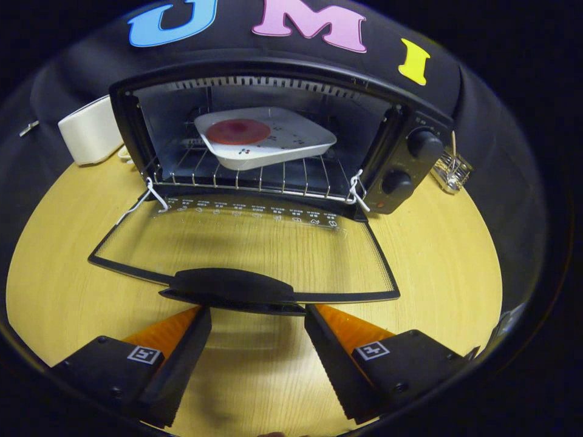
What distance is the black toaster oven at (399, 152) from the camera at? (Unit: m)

0.171

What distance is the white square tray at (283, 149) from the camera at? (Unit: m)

0.196

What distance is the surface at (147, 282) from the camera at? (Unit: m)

0.154

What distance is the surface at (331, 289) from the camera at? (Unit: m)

0.191

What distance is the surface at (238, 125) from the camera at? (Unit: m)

0.221

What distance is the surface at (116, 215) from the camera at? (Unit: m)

0.193

